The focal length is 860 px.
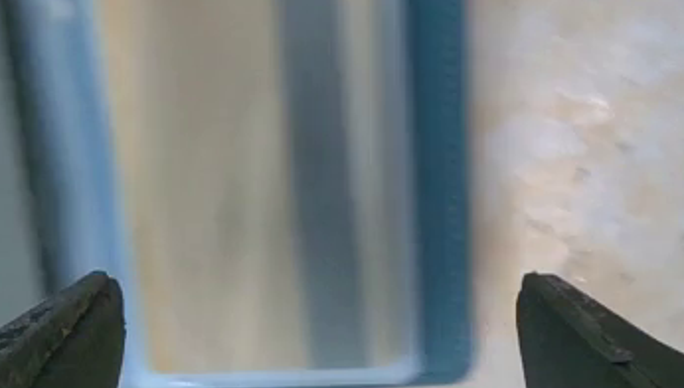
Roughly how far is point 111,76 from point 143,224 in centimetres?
3.1

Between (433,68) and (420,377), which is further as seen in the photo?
(420,377)

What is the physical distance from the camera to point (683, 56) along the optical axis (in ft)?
0.574

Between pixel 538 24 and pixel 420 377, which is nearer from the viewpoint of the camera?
pixel 538 24

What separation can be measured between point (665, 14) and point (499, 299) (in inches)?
2.75

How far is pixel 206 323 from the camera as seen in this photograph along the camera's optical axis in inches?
7.38

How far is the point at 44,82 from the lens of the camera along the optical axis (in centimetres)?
16.9

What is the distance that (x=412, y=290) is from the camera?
0.621 ft

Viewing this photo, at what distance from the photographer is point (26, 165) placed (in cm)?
17.4

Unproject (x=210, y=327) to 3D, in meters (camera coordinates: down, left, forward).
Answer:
(0.029, 0.029, 0.188)

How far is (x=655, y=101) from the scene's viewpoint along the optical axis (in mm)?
178

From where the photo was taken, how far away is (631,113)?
0.585ft

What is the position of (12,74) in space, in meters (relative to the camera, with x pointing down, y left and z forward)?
(-0.024, 0.065, 0.169)

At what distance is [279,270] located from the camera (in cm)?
18.7

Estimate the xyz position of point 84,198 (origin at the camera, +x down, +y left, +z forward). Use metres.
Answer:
(0.001, 0.053, 0.176)

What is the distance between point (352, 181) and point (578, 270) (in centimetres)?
5.4

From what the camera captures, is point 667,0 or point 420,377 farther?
point 420,377

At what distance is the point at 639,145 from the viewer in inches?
7.09

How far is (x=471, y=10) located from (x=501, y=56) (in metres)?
0.011

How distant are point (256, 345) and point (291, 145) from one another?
0.152 ft
